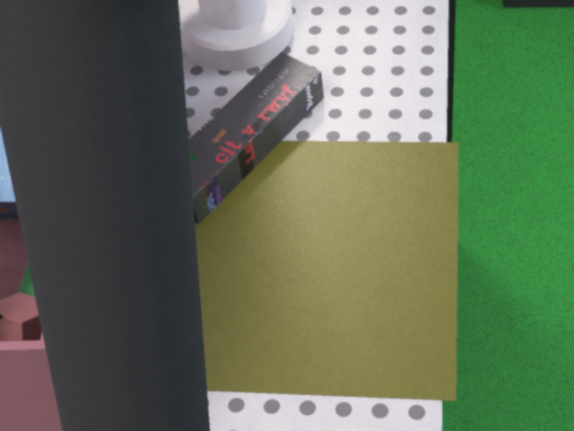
- 3D distance between point (x=559, y=285) and the box at (x=250, y=128) (metres): 0.9
- estimated depth of point (x=178, y=356) (metres): 0.5
- point (x=570, y=253) observed depth (metres): 1.8
- point (x=240, y=181) depth from viewpoint (metres): 1.0
- the box at (x=250, y=128) depth (metres): 1.0
